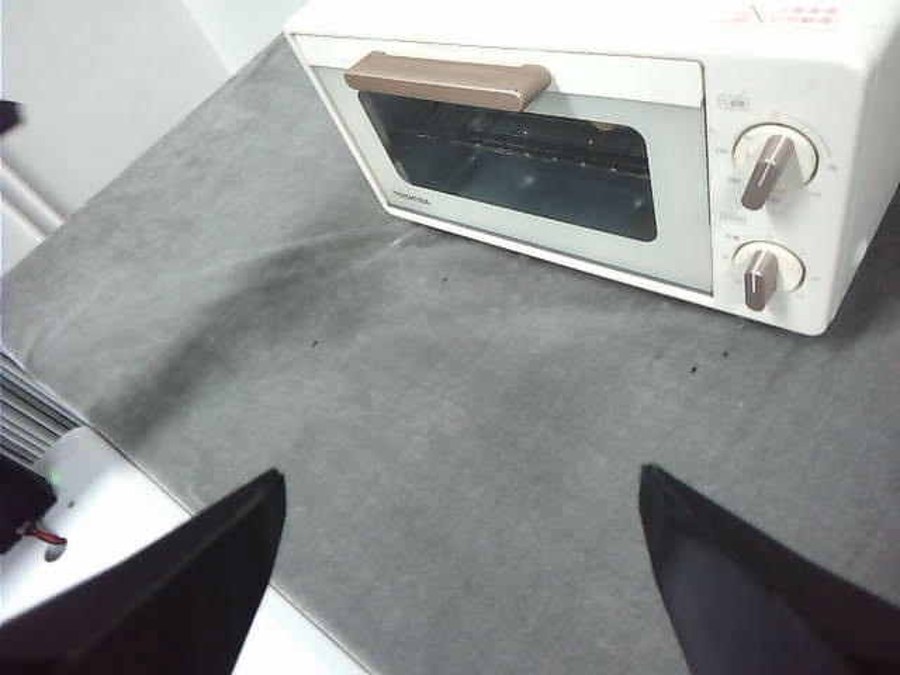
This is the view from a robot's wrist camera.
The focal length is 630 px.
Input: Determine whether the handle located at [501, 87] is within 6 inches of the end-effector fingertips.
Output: No.
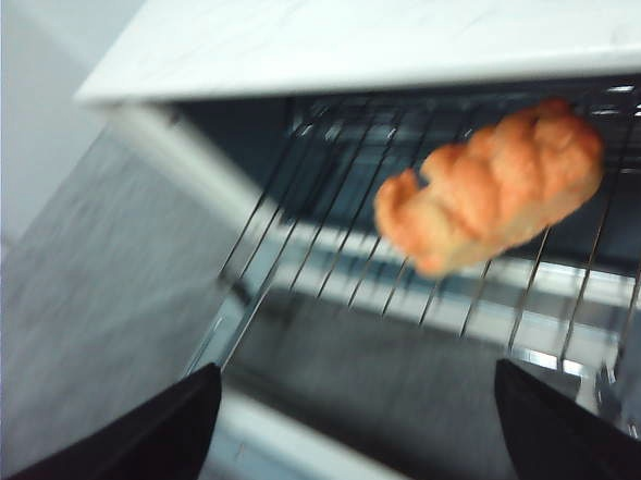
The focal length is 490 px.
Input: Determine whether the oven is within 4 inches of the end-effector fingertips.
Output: No.
